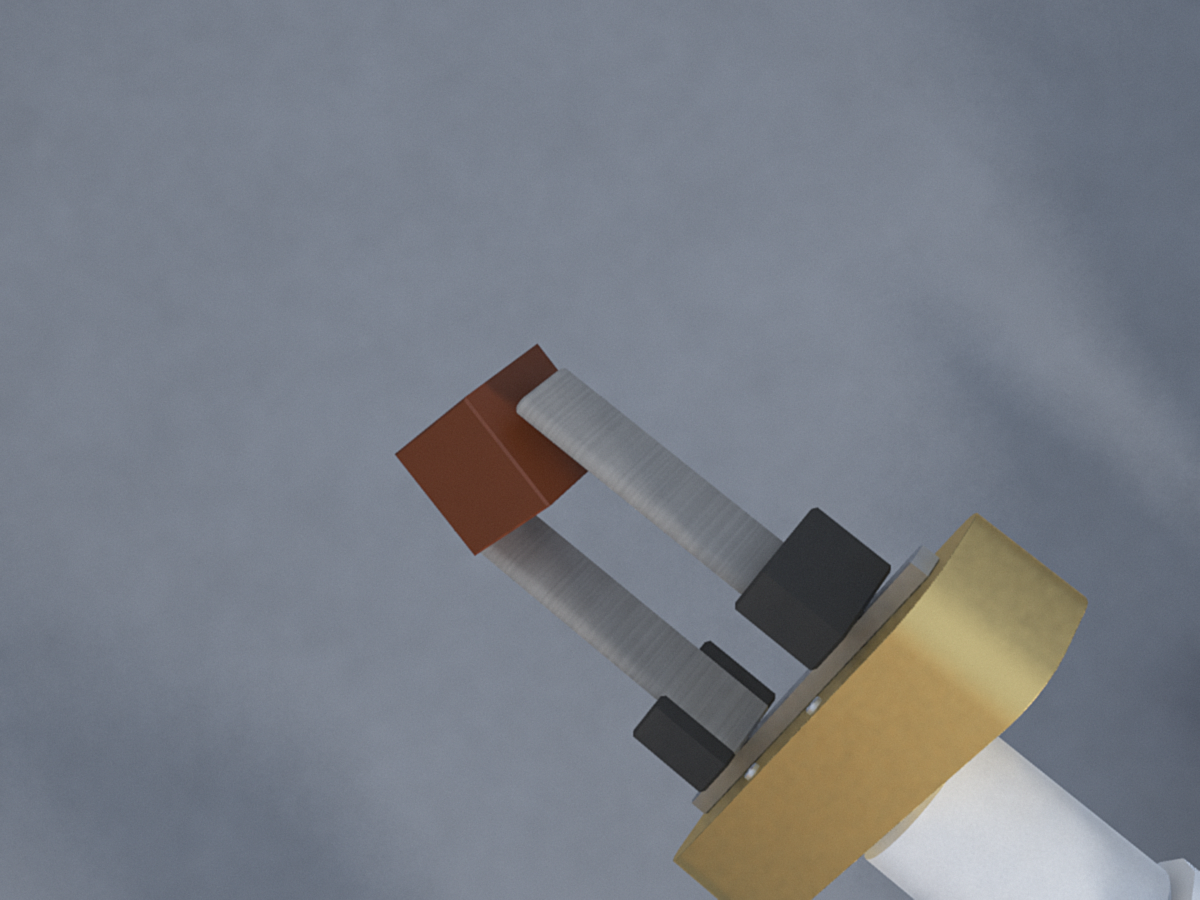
Estimate the camera's range to the point at column 277, row 615. (Unit: mm) Leave out the unit.

760

Estimate the camera's range to the point at column 158, row 830. (Unit: mm) Leave out the unit.

740

Estimate the camera's range to the point at column 681, row 740. (Unit: mm) Leave out the unit.

392

Estimate the camera's range to the cube at pixel column 491, row 457. (Unit: mm) Leave out the unit.

377

Estimate the camera's range to the point at column 1035, row 710. (Unit: mm) Leave out the unit.

754

Estimate the camera's range to the point at column 482, row 756. (Unit: mm) Leave out the unit.

748

Could you estimate how far the point at column 674, row 332 is from the camera? (Unit: mm) Leave out the unit.

790

